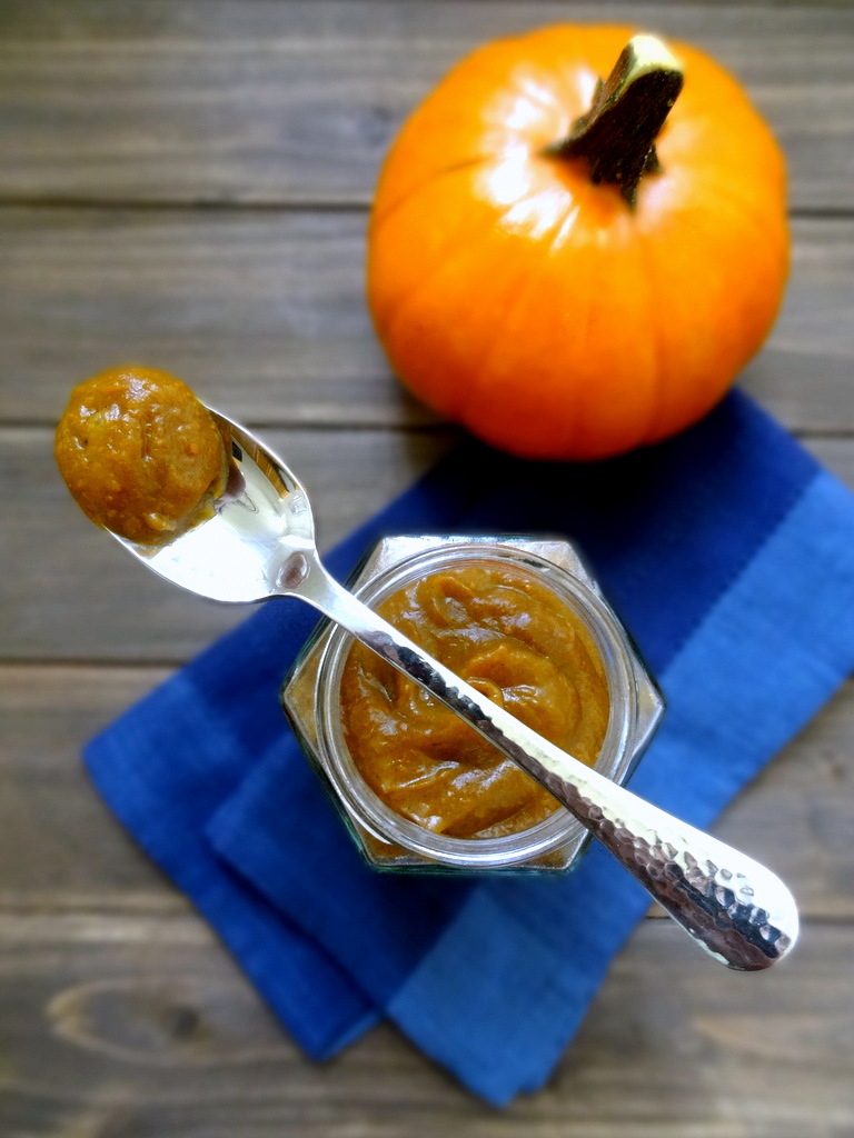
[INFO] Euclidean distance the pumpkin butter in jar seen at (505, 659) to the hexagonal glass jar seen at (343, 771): 4 centimetres
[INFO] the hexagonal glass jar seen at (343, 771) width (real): 8 centimetres
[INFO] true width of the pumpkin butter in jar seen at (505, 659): 8 centimetres
